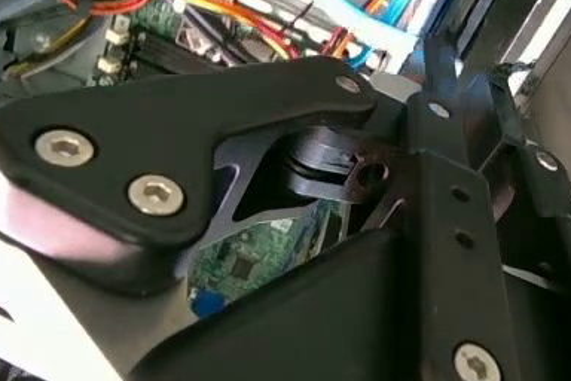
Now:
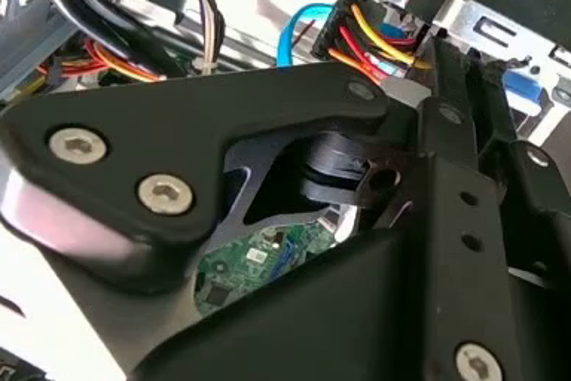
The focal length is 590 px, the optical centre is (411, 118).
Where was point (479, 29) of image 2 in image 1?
out of view
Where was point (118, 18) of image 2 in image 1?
out of view
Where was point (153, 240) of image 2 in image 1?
on the gripper
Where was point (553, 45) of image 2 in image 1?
out of view
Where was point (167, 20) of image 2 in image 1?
out of view
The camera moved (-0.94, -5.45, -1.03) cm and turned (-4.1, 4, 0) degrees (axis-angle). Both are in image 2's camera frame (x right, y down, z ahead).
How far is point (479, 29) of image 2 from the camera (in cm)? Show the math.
Same point in image 1: out of view, so can't triangulate
Depth ≈ 16.6 cm
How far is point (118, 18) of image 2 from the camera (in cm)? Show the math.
Same point in image 1: out of view, so can't triangulate
Depth ≈ 23.0 cm
